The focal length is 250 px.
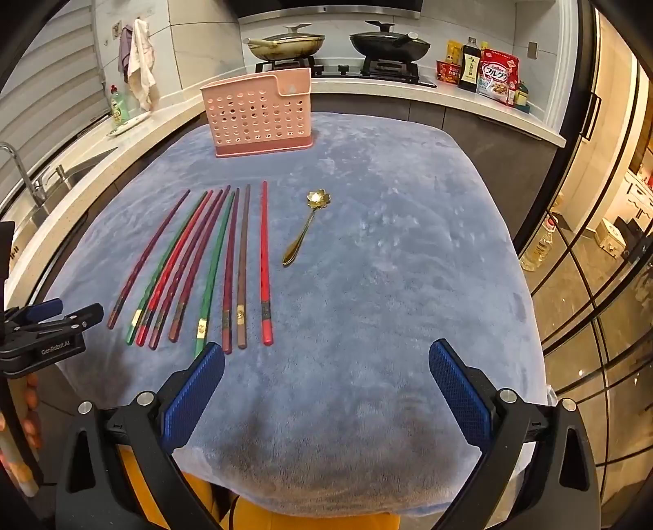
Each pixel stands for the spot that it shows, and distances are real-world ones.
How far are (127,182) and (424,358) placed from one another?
2.255ft

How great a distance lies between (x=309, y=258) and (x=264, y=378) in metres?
0.12

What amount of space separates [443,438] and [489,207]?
0.32m

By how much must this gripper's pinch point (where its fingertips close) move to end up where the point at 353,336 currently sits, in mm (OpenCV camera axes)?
(20, 15, 74)

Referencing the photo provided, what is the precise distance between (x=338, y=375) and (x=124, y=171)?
63.7 centimetres

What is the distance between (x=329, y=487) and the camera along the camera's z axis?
129 mm

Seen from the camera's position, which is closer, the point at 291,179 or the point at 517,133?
the point at 291,179

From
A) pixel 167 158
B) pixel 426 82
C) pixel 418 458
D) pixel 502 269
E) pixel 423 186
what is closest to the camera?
pixel 418 458

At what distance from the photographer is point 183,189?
13.65 inches

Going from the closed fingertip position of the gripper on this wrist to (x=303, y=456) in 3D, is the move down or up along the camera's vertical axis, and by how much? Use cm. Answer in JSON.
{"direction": "down", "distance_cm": 9.2}

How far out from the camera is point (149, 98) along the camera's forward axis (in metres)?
0.64

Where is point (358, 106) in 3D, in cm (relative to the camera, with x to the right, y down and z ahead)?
(9.8, -54.4, 68.6)

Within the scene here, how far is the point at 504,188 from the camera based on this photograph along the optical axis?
80.1cm

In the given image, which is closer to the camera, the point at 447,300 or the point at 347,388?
the point at 347,388

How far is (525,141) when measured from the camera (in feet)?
2.02

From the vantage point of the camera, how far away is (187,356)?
7.47 inches

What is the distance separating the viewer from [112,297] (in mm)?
223

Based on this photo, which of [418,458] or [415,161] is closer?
[418,458]

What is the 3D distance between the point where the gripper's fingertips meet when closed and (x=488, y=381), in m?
0.08

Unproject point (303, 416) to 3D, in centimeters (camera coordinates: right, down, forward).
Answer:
(-1.8, 10.4, 16.4)

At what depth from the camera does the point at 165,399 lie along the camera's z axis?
6.4 cm

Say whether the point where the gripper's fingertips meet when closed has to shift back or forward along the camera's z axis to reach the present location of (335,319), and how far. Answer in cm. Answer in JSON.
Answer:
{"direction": "forward", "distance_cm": 8.4}

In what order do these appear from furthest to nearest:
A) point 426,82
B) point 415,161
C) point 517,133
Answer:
point 426,82
point 517,133
point 415,161

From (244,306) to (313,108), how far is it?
2.498 ft

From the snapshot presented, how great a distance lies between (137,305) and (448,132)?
93.6cm

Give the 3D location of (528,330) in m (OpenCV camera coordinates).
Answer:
(0.207, 0.059, 0.196)

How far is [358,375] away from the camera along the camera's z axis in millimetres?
184
